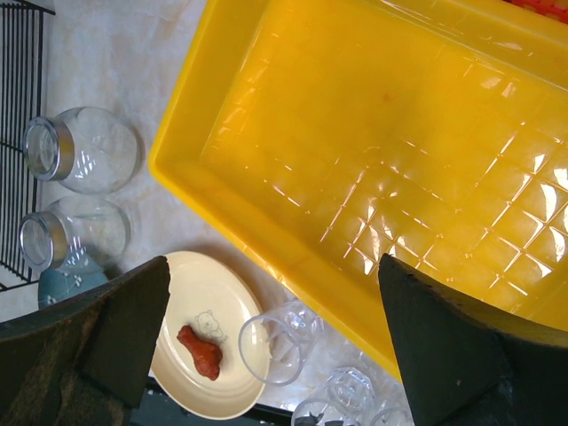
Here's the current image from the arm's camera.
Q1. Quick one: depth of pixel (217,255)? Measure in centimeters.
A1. ~40.4cm

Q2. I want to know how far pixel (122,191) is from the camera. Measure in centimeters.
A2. ~46.8cm

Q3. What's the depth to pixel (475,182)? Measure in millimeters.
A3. ~275mm

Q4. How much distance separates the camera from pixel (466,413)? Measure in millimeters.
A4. ~81mm

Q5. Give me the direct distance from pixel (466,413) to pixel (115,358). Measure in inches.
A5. ~3.7in

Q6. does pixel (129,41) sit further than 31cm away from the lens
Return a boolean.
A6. true

